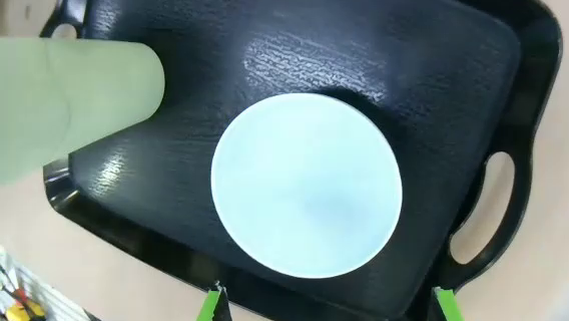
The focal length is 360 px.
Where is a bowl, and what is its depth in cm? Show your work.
Location: (306, 185)
Edges: (210, 186), (401, 186)
Apparent size = 401 - 210 = 191 px
True size ≈ 11.3 cm
Distance from the camera = focal length * true size / apparent size = 360 * 11.3 / 191 = 21.3 cm
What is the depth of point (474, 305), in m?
0.276
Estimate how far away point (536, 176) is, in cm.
23.1
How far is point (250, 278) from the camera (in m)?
0.301
